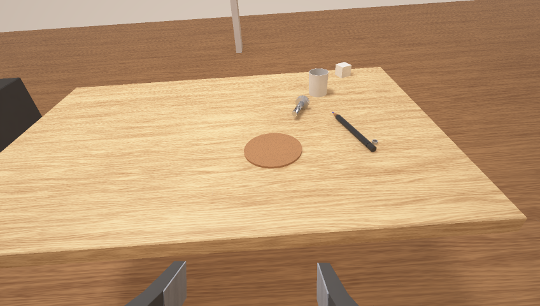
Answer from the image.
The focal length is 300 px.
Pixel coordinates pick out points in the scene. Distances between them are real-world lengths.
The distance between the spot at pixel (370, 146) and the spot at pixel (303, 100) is 19.0 cm.
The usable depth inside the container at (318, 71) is 4.9 cm.
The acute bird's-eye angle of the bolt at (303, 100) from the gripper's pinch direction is 68 degrees.
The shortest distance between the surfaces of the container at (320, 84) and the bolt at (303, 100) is 5.6 cm.
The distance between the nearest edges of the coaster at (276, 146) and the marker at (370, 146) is 9.9 cm.
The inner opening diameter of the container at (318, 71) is 4.2 cm.
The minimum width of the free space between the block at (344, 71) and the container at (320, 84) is 8.9 cm.
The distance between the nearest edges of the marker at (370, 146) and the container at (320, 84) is 8.6 cm.
